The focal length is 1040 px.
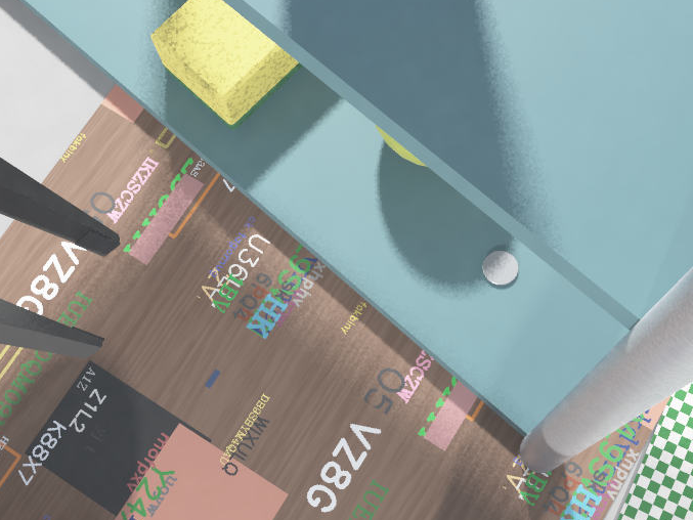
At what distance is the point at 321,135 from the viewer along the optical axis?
0.562 meters

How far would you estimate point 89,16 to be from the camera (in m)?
0.589

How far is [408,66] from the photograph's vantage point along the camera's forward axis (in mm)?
302

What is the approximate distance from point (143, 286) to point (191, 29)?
5.44 inches

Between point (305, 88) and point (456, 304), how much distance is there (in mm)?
146

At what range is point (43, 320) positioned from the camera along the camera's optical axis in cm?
40.8

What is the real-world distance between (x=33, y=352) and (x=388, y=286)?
19.1 cm

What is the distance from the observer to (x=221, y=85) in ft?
1.736

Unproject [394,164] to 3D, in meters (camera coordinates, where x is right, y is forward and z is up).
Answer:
(0.026, 0.555, 0.051)

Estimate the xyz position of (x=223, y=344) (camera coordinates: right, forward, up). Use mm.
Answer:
(-64, 544, -44)

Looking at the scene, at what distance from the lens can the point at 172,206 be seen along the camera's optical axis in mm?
567

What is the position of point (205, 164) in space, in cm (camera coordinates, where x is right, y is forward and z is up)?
(-7.8, 57.4, 5.3)

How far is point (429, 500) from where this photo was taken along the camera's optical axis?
20.35 inches

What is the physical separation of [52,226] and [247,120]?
156 mm

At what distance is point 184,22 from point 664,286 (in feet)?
1.109

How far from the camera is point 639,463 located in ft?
1.703

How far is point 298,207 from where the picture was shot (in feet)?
1.806
